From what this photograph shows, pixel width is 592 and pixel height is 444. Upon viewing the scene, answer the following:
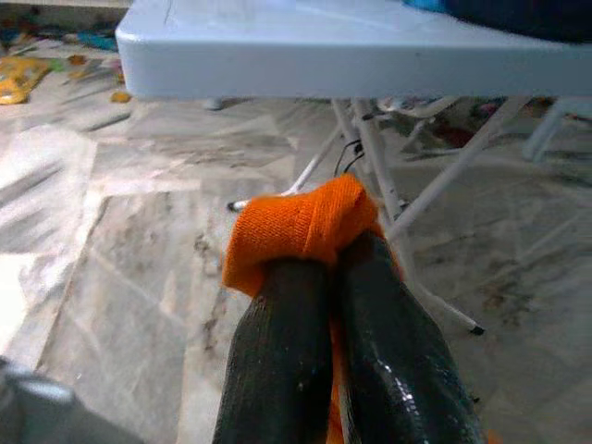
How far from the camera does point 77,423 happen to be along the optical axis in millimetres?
479

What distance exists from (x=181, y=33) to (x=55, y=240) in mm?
1001

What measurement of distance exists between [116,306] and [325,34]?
855 mm

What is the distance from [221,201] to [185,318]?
435 millimetres

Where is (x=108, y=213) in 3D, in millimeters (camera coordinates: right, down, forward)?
(-583, -28, 1133)

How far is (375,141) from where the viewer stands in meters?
0.656

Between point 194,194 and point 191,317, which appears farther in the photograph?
point 194,194

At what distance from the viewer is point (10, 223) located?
1069 mm

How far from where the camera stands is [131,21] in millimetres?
271

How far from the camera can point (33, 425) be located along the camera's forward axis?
433 millimetres

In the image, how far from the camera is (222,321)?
0.903 metres

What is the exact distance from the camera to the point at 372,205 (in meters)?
0.079

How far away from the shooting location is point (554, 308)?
3.317 feet

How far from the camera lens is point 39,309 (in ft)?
2.904

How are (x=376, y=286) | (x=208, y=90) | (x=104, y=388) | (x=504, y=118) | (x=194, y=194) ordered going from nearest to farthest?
1. (x=376, y=286)
2. (x=208, y=90)
3. (x=504, y=118)
4. (x=104, y=388)
5. (x=194, y=194)

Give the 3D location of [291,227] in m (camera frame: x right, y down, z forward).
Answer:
(-0.002, 0.001, 0.072)

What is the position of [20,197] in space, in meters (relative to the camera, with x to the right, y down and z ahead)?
(-0.867, -0.077, 1.151)

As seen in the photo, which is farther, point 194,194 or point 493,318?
point 194,194

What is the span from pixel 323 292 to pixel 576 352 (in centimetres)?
112.7

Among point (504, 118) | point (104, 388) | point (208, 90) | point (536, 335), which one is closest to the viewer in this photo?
point (208, 90)

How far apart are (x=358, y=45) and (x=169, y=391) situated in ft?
2.514

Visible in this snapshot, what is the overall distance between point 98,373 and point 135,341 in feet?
0.304

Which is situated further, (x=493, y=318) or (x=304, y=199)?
(x=493, y=318)
